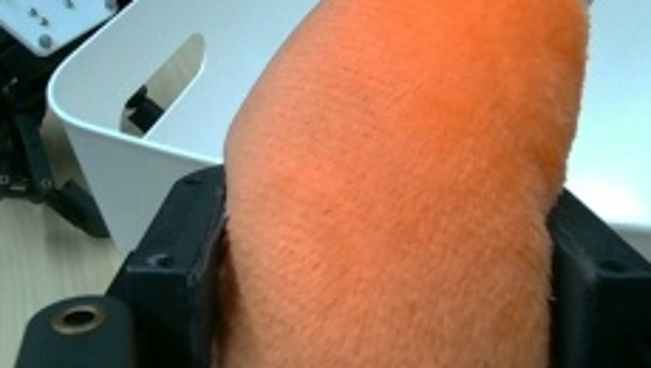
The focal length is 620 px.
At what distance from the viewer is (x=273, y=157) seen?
7.9 cm

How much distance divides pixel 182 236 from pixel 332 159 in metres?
0.021

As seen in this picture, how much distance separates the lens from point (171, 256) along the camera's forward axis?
0.240ft

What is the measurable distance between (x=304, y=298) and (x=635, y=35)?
29.5 cm

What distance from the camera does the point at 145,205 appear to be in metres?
0.225

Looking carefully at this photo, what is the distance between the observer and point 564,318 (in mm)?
78

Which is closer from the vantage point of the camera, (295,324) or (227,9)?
(295,324)

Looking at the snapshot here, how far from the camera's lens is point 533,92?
0.082m

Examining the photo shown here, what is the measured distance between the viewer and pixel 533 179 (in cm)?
8.1

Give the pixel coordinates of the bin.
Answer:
(638,239)

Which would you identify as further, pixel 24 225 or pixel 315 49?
pixel 24 225

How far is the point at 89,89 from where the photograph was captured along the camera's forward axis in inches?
9.79

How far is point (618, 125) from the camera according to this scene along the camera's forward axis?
0.336 metres

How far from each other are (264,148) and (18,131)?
309 millimetres

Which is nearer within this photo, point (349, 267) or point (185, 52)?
point (349, 267)

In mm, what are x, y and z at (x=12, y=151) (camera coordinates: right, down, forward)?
(-175, -18, 337)

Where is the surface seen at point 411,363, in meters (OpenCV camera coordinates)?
(0.010, 0.020, 0.070)

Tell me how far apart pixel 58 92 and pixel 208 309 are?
0.179 meters
